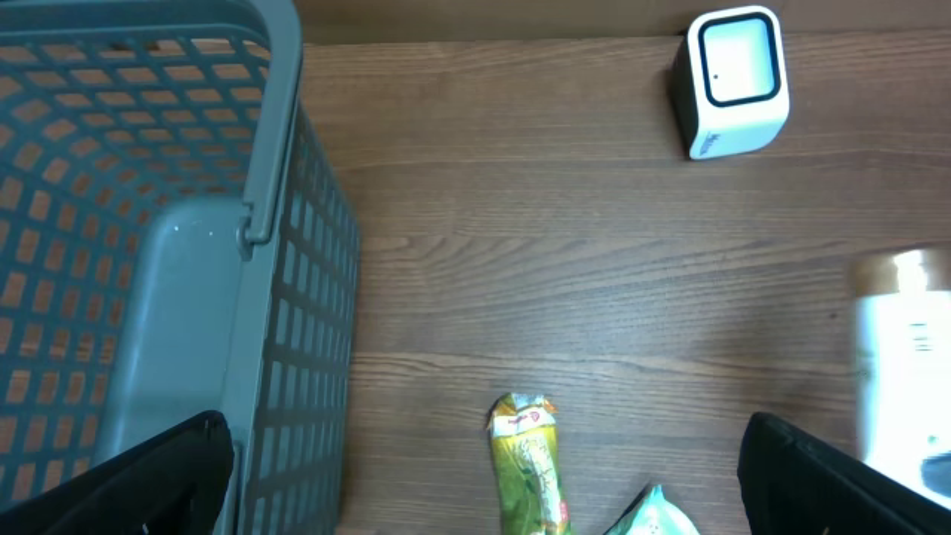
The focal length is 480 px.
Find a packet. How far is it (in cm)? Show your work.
Position in the image: (520, 418)
Opposite edges: (495, 470), (556, 462)
Apparent span = √((556 − 495)² + (470 − 462)²) = 62 px
Physical span ≈ 5.6 cm
Distance from the camera = focal length × physical span / apparent span = 480 × 5.6 / 62 = 43.4 cm
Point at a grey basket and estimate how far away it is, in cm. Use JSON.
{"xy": [180, 237], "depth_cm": 52.8}
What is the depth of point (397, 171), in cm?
54.6
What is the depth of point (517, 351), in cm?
47.9
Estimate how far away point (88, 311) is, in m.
0.44
